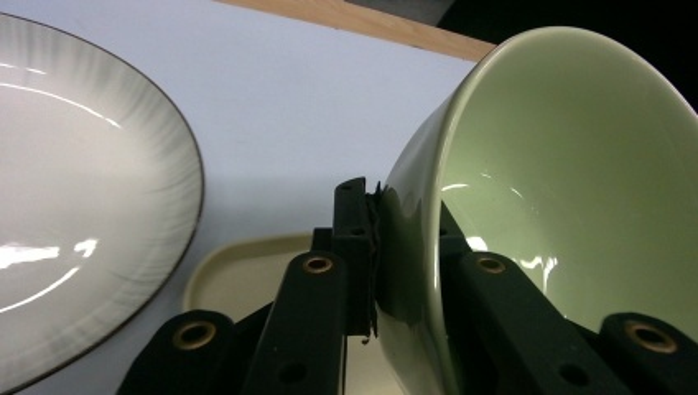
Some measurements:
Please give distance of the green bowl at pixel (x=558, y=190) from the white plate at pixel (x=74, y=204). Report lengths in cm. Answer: About 23.3 cm.
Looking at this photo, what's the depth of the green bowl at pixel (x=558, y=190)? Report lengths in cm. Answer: 17.3 cm from the camera.
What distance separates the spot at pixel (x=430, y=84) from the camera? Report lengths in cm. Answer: Estimated at 39.8 cm.
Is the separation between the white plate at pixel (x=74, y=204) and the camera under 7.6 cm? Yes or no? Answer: No.
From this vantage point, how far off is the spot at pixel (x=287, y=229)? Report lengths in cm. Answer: I'd say 22.1 cm.
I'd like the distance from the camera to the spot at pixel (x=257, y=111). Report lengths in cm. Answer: Approximately 26.1 cm.
